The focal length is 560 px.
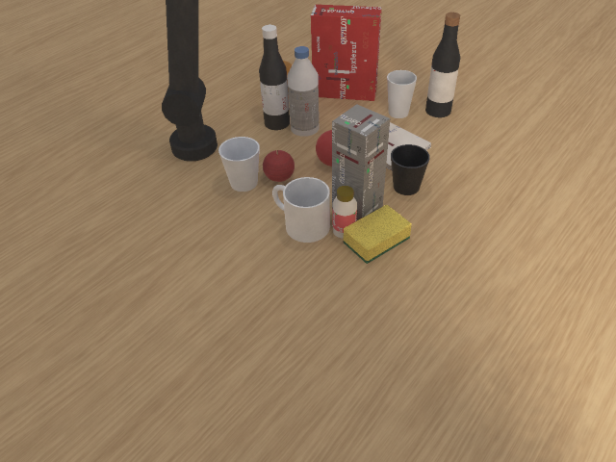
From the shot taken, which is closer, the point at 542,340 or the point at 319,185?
the point at 542,340

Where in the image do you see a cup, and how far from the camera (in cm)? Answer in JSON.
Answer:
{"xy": [405, 175], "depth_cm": 106.5}

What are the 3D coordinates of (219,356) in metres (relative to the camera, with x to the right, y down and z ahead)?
(-0.136, 0.194, 0.859)

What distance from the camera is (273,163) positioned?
1.110 metres

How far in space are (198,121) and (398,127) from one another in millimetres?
444

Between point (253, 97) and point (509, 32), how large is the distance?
779 millimetres

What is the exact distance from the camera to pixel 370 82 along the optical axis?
4.344ft

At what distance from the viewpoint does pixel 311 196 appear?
1053 millimetres

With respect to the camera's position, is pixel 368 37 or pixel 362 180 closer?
pixel 362 180

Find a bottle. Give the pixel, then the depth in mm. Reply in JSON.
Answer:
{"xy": [344, 210], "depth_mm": 982}

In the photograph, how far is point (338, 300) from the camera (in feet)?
3.047

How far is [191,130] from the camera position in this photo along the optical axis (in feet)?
3.859

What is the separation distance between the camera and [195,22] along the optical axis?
102.5 centimetres

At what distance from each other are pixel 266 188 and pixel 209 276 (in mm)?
251

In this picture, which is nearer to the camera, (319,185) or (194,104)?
(319,185)

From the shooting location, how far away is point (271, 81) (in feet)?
3.923

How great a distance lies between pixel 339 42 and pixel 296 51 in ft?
0.542

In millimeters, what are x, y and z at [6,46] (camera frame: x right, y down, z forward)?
(-885, -540, 1630)

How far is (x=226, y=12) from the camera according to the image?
1.746 meters
